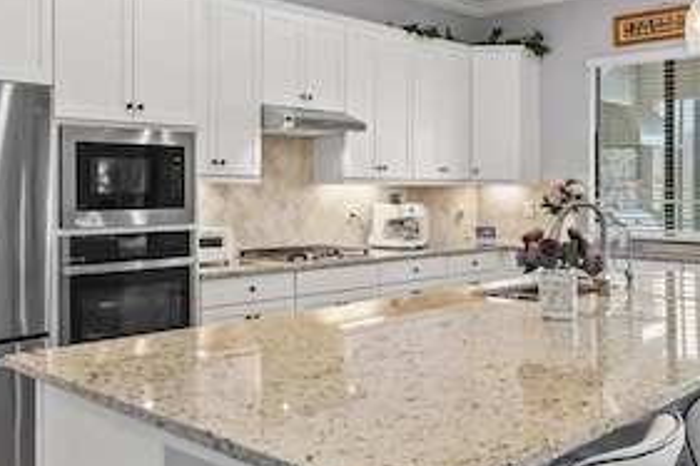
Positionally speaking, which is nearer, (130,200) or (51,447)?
(51,447)

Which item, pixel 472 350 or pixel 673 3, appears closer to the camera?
pixel 472 350

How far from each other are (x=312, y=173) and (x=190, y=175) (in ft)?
5.32

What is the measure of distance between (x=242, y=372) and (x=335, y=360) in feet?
0.86

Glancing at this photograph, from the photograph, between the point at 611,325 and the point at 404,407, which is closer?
the point at 404,407

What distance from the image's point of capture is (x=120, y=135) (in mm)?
3651

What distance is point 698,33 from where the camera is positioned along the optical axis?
3530 mm

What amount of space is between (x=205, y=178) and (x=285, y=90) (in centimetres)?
86

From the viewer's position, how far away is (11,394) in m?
3.30

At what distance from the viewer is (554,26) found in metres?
6.42

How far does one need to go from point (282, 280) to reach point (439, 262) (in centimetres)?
143

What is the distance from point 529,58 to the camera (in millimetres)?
6410

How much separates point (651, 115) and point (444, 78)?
5.06ft

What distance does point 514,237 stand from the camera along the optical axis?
6.59 m

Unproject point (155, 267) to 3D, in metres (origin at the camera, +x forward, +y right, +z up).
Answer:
(3.81, -0.94, -0.17)

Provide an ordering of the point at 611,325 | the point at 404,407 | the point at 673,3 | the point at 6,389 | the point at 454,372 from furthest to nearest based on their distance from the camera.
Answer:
1. the point at 673,3
2. the point at 6,389
3. the point at 611,325
4. the point at 454,372
5. the point at 404,407

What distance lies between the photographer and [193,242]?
398 centimetres

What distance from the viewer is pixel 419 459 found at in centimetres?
128

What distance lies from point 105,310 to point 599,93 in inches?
168

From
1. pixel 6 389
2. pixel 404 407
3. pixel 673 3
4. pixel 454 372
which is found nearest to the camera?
pixel 404 407

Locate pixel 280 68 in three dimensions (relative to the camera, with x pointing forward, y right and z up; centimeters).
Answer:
(482, -43, 100)

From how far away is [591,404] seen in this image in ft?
5.37

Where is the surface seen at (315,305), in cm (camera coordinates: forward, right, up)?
(469, -22, -42)
